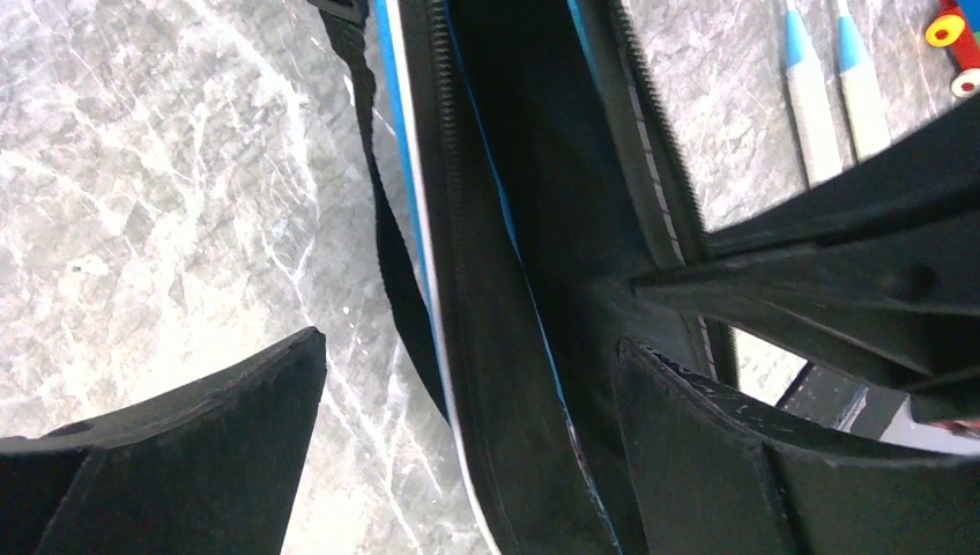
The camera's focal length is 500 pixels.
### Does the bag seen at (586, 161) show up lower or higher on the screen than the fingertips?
Higher

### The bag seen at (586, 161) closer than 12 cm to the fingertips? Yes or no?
Yes

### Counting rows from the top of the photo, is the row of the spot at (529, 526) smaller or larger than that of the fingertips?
Larger

